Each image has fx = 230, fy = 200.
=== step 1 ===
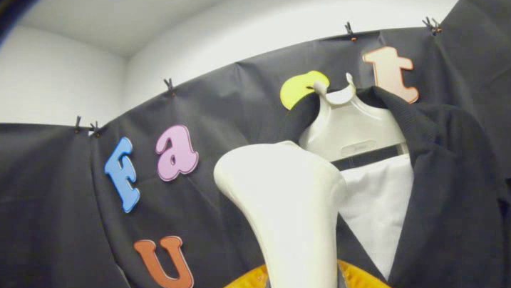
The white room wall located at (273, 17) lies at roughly 949 millimetres from the camera.
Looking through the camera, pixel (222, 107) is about 842 millimetres away.
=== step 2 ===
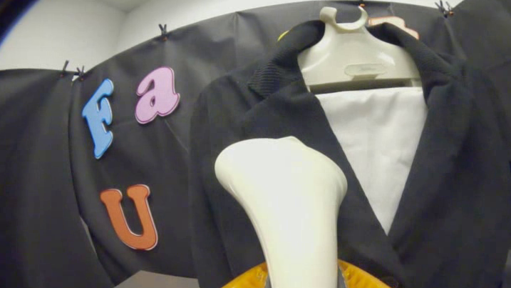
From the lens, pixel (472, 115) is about 150 millimetres away.
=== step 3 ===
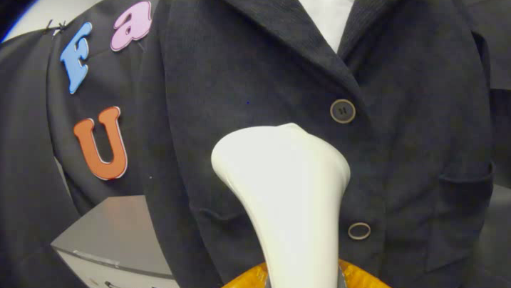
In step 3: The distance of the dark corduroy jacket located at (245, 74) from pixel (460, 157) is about 228 millimetres.
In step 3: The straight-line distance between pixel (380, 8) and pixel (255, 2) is 114 millimetres.
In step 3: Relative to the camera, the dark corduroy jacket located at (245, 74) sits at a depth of 189 millimetres.
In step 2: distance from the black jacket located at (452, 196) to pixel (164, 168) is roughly 774 millimetres
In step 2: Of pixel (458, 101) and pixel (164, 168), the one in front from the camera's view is pixel (458, 101).
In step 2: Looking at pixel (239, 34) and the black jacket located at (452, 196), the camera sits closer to the black jacket located at (452, 196).
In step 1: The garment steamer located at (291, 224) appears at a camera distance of 113 millimetres.
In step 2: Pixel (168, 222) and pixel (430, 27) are 1316 millimetres apart.
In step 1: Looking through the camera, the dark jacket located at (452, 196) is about 175 millimetres away.
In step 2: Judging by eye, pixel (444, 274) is 126 millimetres from the camera.
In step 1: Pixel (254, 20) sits 999 millimetres from the camera.
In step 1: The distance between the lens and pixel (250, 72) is 848 millimetres.
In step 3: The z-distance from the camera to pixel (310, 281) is 90 millimetres.
